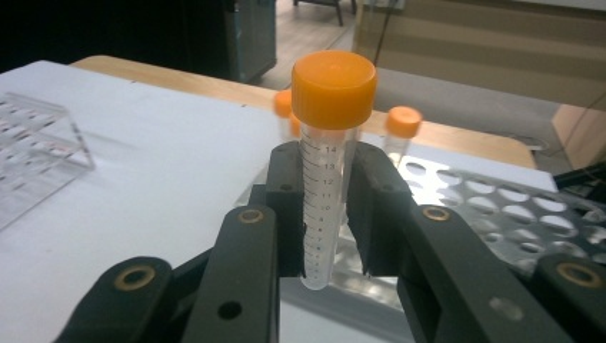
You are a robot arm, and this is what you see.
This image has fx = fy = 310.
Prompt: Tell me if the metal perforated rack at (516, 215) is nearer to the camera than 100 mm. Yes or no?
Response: No

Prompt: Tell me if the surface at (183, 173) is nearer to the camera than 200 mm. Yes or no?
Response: No

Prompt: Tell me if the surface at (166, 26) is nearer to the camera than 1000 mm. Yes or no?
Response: No

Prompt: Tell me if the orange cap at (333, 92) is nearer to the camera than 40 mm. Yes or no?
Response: No

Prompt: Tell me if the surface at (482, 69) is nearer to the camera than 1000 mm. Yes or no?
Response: No

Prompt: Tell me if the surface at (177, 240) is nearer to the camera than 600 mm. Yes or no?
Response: Yes

